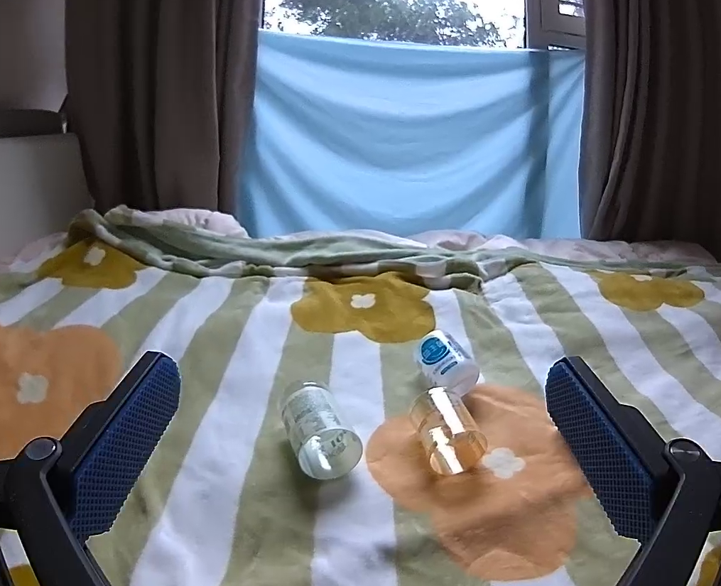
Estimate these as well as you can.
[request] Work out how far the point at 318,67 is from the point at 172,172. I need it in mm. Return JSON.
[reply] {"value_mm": 508}
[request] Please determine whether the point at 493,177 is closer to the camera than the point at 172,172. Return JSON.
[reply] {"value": false}
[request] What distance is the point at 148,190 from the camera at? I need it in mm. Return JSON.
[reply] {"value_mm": 1036}
